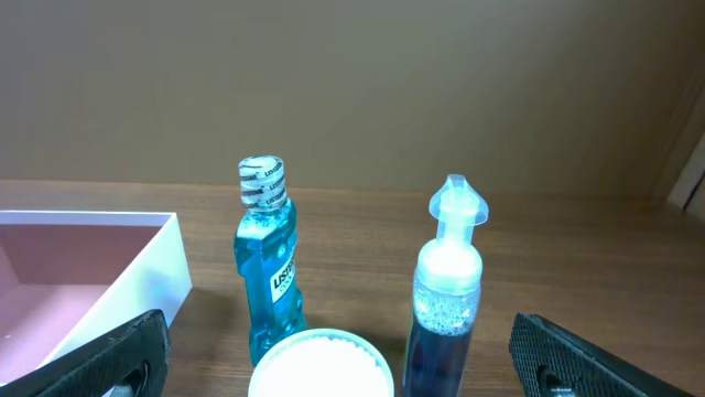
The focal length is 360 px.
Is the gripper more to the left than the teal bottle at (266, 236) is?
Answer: no
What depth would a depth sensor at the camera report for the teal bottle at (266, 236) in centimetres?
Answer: 24.4 centimetres.
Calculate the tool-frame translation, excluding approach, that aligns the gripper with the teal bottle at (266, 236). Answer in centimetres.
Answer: Left by 5.7 centimetres / down by 5.4 centimetres.
